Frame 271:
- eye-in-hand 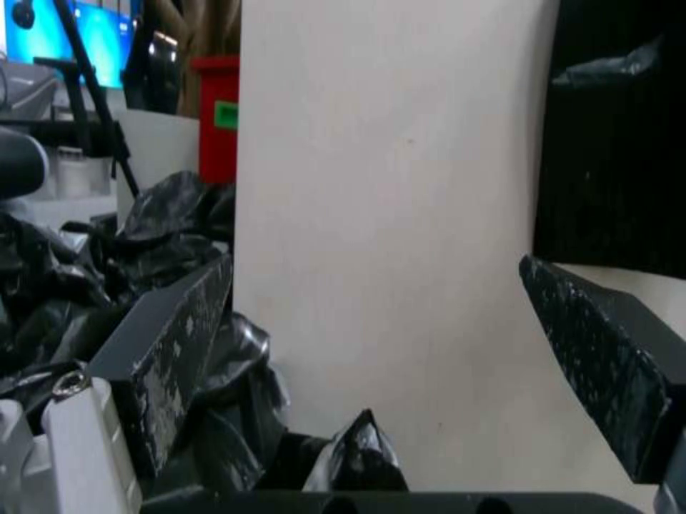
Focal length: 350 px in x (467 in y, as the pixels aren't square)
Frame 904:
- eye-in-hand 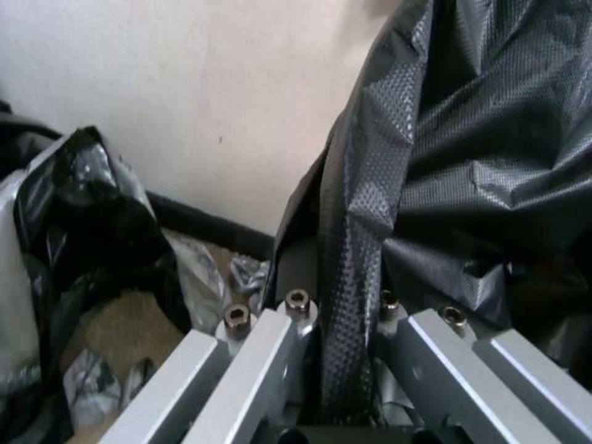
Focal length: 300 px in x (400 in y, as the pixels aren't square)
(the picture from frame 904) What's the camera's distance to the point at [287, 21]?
30.8 centimeters
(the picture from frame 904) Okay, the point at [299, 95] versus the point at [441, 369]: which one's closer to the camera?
The point at [441, 369]
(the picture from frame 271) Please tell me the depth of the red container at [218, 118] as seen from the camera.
71.5 centimeters
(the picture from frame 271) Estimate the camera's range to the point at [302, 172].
54.5 centimeters
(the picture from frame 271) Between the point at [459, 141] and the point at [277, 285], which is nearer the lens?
The point at [459, 141]
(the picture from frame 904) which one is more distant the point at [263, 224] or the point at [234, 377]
The point at [263, 224]
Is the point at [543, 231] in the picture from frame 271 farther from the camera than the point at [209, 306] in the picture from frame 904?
Yes
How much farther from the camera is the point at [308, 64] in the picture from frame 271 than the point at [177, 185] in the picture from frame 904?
7.2 centimeters
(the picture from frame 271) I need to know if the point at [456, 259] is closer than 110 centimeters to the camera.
Yes
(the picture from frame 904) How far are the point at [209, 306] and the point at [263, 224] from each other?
14.8 centimeters
